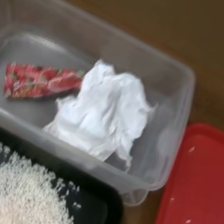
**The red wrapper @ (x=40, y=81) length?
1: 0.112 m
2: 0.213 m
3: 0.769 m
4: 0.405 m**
1

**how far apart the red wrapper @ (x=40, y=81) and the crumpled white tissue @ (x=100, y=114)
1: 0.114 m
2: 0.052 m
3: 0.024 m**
1

